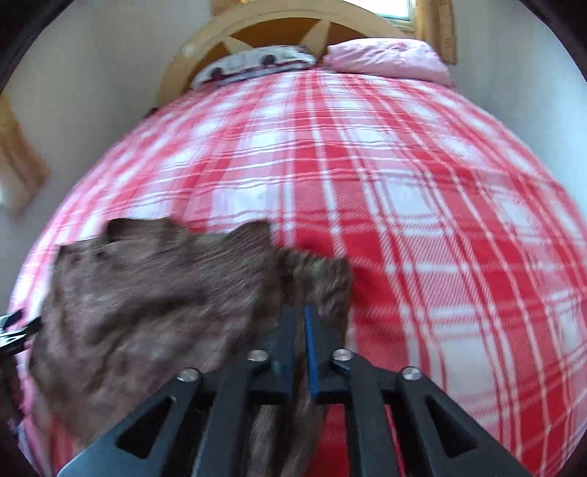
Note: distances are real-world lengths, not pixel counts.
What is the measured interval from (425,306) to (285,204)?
15.8 centimetres

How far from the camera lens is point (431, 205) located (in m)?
0.201

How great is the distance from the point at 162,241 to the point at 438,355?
273 mm

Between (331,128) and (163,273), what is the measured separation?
0.324 metres

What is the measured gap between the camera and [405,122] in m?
0.336

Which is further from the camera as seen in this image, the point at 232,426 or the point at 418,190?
the point at 418,190

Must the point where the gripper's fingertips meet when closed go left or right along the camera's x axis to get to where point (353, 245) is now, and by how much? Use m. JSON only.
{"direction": "right", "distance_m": 0.047}

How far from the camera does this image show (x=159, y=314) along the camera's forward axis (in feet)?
0.511

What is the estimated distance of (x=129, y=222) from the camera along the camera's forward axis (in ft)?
0.787

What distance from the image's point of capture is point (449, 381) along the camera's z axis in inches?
4.13

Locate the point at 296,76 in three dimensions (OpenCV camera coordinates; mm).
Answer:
(2, -703, 698)

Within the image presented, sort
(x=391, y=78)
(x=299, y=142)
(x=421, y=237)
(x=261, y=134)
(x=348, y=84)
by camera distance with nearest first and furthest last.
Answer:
(x=421, y=237) < (x=299, y=142) < (x=261, y=134) < (x=348, y=84) < (x=391, y=78)

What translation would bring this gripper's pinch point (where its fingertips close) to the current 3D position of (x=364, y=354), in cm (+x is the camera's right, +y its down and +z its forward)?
(4.3, 2.9, 0.1)

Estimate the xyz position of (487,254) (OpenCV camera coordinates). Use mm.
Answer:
(183, 2, 158)

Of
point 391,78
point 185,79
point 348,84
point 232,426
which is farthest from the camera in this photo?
point 185,79

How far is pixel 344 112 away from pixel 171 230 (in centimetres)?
37.9

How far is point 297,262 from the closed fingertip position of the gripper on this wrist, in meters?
0.043

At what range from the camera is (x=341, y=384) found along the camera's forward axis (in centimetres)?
6.6

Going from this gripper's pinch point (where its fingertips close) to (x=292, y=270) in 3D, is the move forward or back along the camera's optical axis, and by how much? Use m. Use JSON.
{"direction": "forward", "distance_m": 0.030}

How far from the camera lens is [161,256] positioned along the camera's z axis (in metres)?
0.202

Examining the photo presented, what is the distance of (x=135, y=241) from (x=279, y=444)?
257mm

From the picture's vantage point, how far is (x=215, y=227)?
0.713 feet

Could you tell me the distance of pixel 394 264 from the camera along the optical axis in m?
0.168

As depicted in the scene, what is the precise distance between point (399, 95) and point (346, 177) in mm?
471

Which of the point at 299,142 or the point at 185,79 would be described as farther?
the point at 185,79

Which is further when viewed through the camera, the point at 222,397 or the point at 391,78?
the point at 391,78

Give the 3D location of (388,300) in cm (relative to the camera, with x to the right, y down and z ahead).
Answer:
(6.7, 3.5, 15.1)
